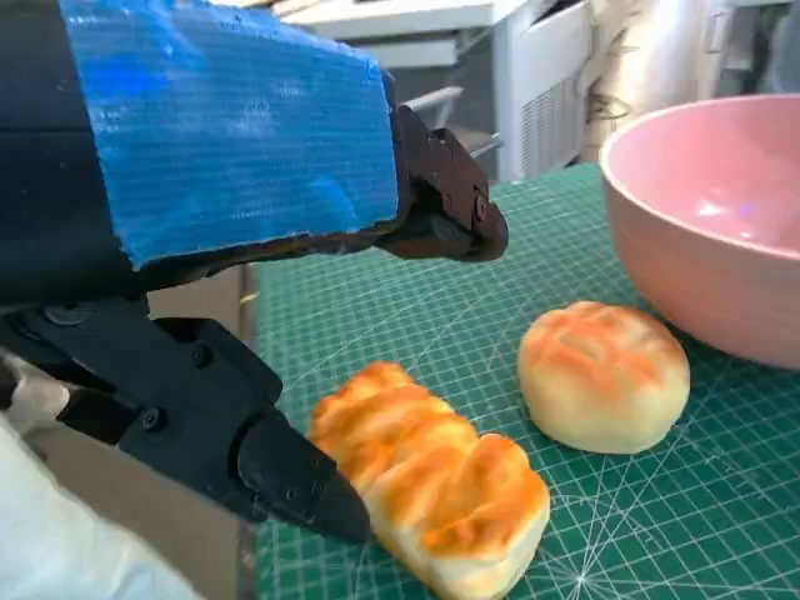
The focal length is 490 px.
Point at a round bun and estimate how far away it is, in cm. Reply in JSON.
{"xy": [603, 376], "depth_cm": 21.1}
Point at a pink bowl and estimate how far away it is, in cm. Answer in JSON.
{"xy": [713, 213], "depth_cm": 31.8}
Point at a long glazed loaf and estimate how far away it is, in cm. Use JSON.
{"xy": [431, 475], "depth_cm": 17.2}
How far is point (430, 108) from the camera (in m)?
1.323
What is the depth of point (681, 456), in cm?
22.0
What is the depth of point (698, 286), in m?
0.212
